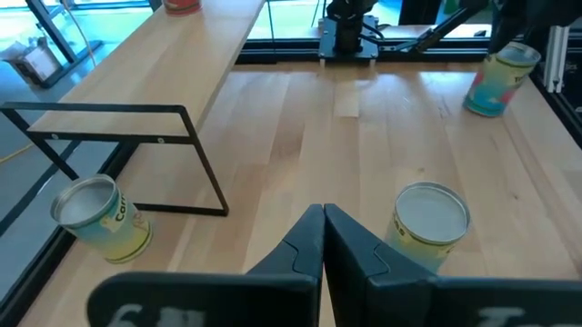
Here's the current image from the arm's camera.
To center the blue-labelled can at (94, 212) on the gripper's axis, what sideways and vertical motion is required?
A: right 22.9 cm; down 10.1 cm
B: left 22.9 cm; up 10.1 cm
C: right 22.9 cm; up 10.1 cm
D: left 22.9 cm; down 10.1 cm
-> D
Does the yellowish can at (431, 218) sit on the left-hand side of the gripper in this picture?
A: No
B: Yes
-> A
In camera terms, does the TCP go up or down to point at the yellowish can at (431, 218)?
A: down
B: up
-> A
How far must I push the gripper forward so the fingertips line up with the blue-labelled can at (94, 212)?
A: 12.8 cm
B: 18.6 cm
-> B
